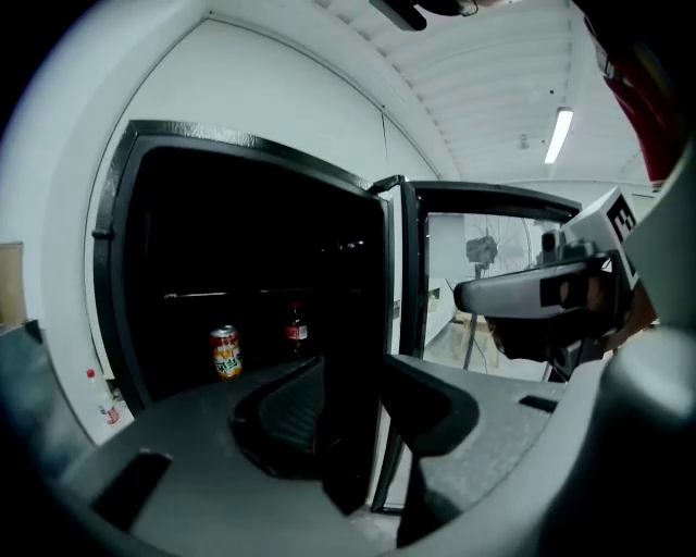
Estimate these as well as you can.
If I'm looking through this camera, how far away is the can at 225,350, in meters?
Approx. 0.268 meters.
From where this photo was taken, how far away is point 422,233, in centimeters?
Approx. 24.4 centimeters.
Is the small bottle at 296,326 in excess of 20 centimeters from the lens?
Yes.
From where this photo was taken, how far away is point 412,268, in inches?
Approx. 9.3 inches.
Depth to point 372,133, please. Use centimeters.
Approx. 126.8 centimeters.
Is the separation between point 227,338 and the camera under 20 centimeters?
No.
